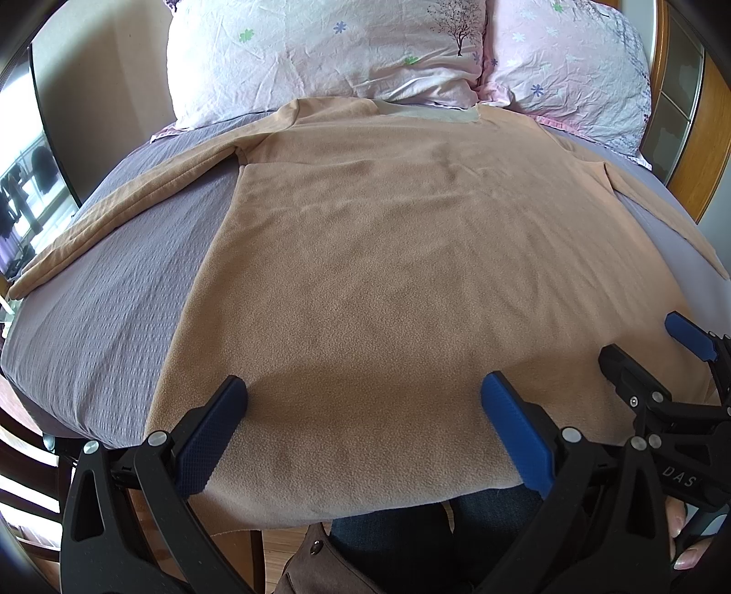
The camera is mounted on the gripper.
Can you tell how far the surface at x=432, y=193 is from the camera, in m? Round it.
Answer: Around 0.20 m.
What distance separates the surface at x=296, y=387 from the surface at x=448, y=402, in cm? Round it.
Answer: Around 7 cm.
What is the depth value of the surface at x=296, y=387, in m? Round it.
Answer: Around 0.12 m.
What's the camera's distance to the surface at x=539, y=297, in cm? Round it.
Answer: Around 14 cm.
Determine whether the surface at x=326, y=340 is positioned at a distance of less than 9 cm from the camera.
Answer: No.
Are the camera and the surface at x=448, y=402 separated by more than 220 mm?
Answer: No.
